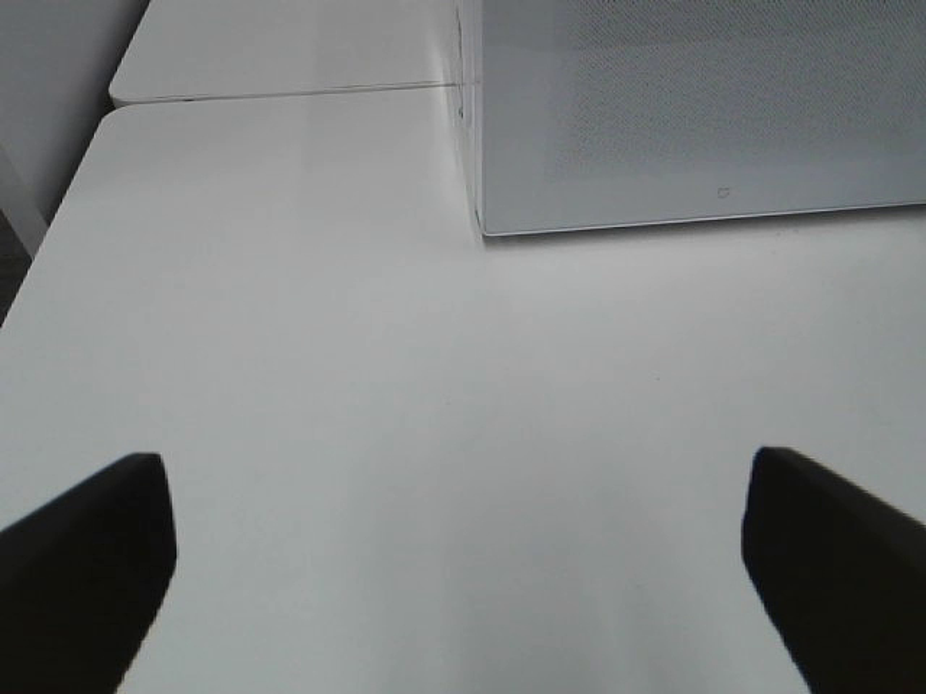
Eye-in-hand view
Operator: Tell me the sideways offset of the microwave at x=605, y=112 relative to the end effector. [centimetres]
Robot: Roughly 9.8 cm to the right for the microwave at x=605, y=112.
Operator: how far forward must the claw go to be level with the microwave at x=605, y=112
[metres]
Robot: About 0.371 m along the axis.
